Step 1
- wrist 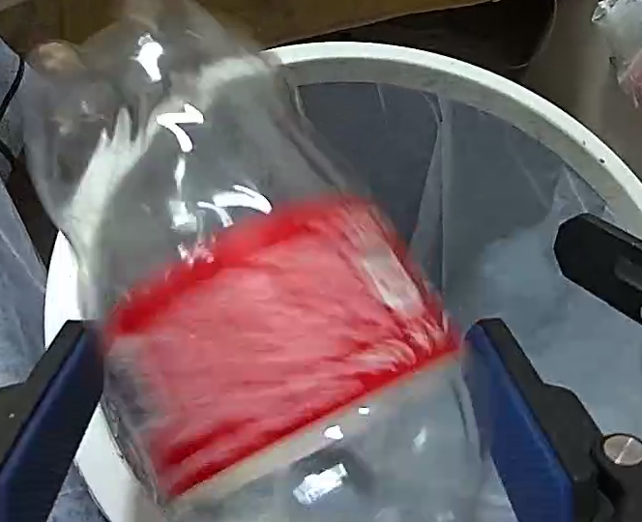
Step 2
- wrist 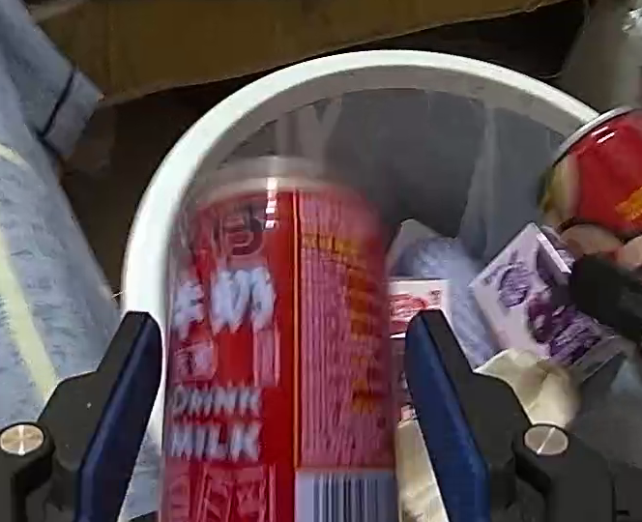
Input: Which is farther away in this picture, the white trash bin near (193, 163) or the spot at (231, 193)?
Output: I think the white trash bin near (193, 163).
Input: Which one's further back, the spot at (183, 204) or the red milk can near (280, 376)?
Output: The spot at (183, 204) is the more distant one.
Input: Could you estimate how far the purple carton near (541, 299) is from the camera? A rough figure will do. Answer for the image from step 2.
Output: 257 millimeters.
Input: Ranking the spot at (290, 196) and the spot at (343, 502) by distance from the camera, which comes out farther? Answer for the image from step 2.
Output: The spot at (290, 196) is farther.
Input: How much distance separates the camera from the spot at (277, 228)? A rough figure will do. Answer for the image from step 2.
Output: Roughly 111 millimeters.
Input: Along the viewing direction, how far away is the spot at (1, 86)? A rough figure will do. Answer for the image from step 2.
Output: Roughly 245 millimeters from the viewpoint.
